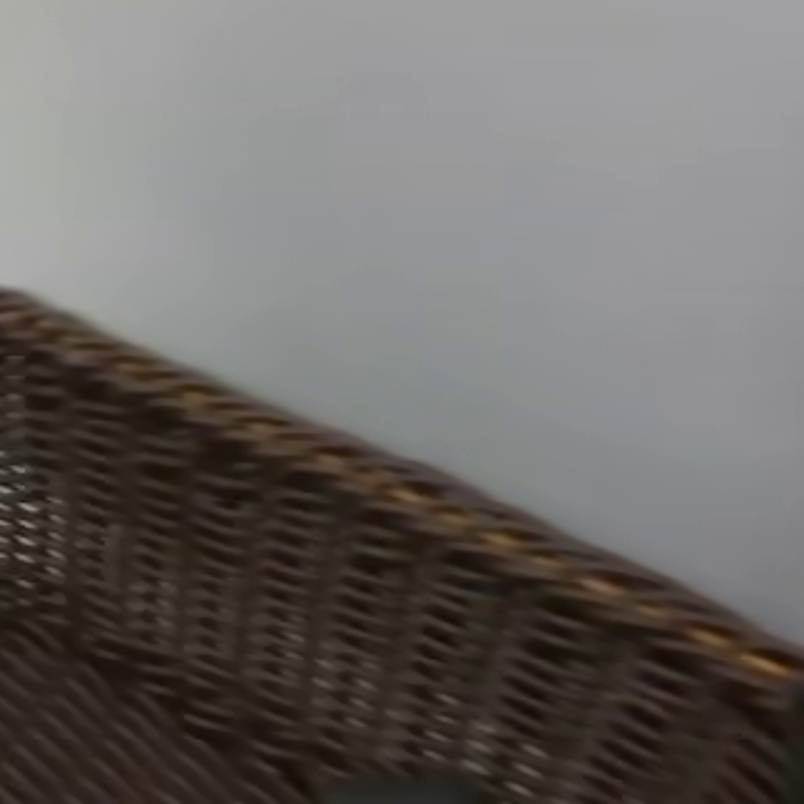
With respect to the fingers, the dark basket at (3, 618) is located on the left.
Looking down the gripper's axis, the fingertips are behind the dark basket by 316 mm.
